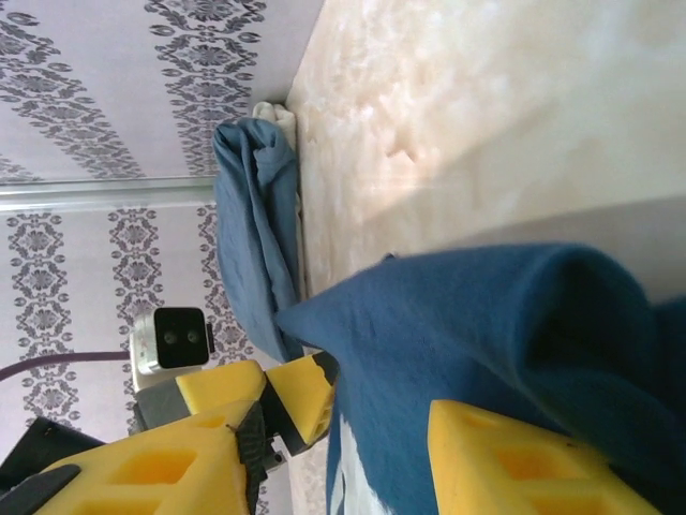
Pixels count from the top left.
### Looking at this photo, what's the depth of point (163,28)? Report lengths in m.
approximately 0.268 meters

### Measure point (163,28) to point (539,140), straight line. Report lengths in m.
approximately 0.263 meters

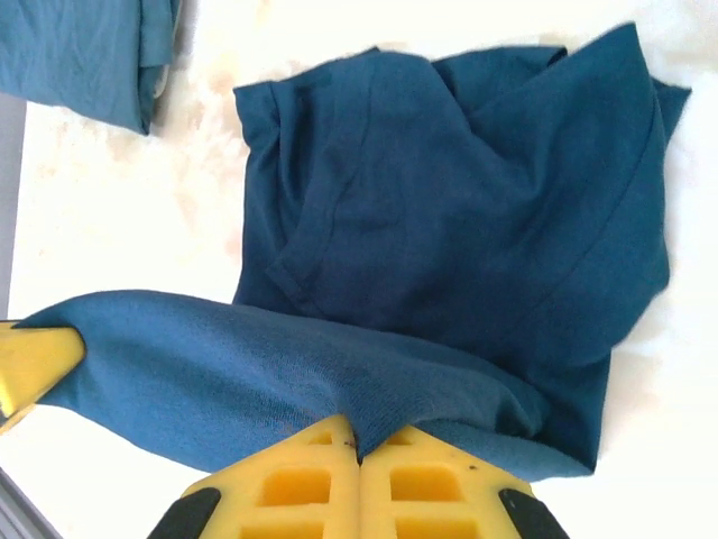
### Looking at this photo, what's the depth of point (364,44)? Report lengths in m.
approximately 0.274 meters

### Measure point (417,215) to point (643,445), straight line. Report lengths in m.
approximately 0.154 meters

